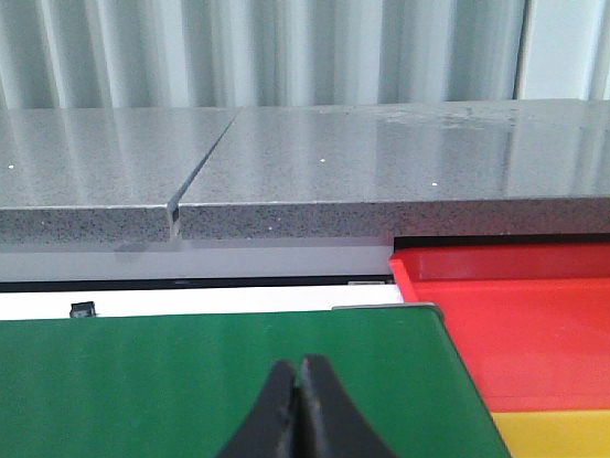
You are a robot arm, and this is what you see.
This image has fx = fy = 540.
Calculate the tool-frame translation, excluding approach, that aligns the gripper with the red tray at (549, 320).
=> Right: 22.4 centimetres, down: 16.0 centimetres
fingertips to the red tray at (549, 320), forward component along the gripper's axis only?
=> About 34.4 centimetres
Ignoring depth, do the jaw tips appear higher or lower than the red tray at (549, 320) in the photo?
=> Lower
